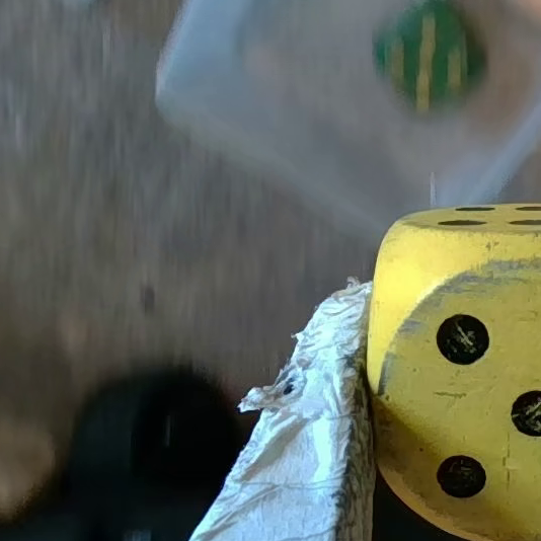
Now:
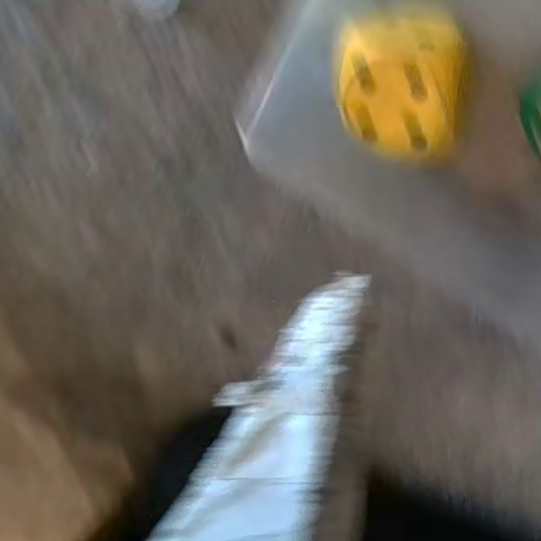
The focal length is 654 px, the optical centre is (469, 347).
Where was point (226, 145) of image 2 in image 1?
[142, 116]
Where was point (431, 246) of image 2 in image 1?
[322, 199]
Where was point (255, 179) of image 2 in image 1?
[168, 146]
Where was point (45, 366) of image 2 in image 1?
out of view
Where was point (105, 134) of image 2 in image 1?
[32, 110]
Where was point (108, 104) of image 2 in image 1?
[35, 83]
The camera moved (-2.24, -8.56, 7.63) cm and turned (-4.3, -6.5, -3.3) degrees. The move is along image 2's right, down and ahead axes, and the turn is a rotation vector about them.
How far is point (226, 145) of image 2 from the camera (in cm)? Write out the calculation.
Same point in image 1: (142, 116)
Lens distortion: small
With the camera's turn undone = (142, 116) rotated by (4.3, 6.5, 3.3) degrees = (237, 56)
Parallax in y = 56 - 145 = -89 px
Pixels from centre = 56 - 347 = -291 px
Depth = (focal length * move down - pixels from centre * move ahead) / parallax = (654 * (-8.56) - (-291) * 7.63) / (-89) = (-5598.24 - (-2220.33)) / (-89) = -3377.91 / (-89) = 38.0 cm
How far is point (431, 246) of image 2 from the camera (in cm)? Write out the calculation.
Same point in image 1: (322, 199)
Lens distortion: small
With the camera's turn undone = (322, 199) rotated by (4.3, 6.5, 3.3) degrees = (406, 143)
Parallax in y = 143 - 246 = -103 px
Pixels from centre = 143 - 347 = -204 px
Depth = (focal length * move down - pixels from centre * move ahead) / parallax = (654 * (-8.56) - (-204) * 7.63) / (-103) = (-5598.24 - (-1556.52)) / (-103) = -4041.72 / (-103) = 39.2 cm
